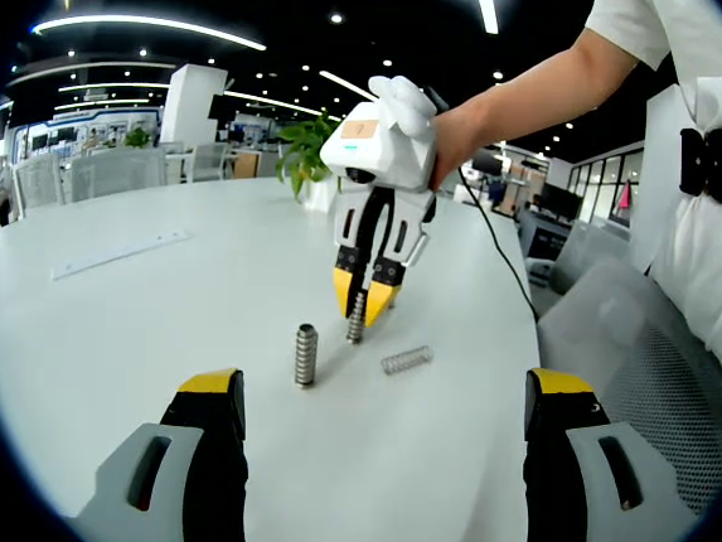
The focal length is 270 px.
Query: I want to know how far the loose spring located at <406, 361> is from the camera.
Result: It's roughly 0.243 metres from the lens.
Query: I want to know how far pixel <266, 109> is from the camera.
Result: It's roughly 5.559 metres from the lens.
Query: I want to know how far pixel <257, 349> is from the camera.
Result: It's roughly 0.227 metres from the lens.
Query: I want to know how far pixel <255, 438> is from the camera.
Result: It's roughly 0.147 metres from the lens.
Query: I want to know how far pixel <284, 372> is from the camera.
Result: It's roughly 0.211 metres from the lens.
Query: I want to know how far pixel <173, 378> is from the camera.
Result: It's roughly 0.167 metres from the lens.
